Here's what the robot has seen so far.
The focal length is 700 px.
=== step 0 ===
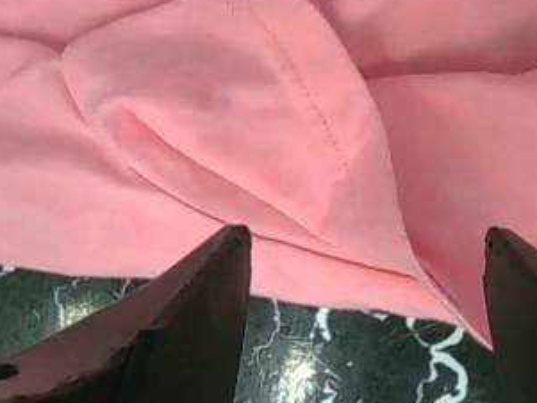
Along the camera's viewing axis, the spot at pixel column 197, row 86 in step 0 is 21.7 cm out.
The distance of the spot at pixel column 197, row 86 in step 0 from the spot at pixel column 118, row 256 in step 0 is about 7.0 cm.
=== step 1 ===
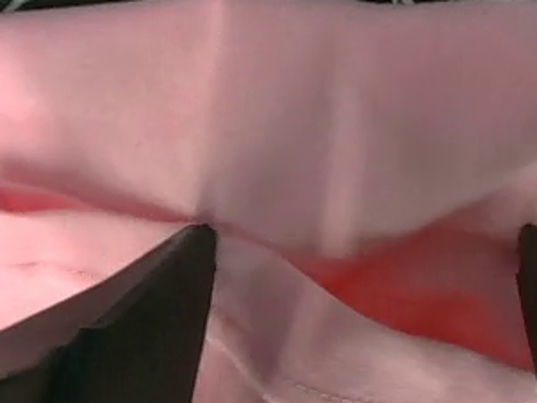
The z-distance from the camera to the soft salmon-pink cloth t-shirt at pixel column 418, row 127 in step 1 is 12.2 cm.
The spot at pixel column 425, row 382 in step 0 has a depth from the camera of 28.1 cm.
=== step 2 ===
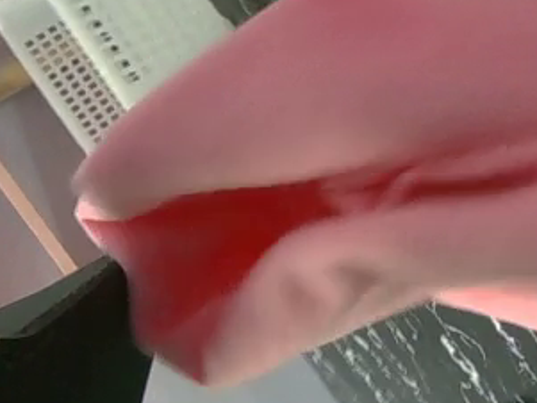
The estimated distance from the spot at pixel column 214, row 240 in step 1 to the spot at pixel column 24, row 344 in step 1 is 6.0 cm.
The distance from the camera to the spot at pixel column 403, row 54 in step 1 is 11.8 cm.
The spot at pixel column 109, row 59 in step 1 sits 13.0 cm from the camera.
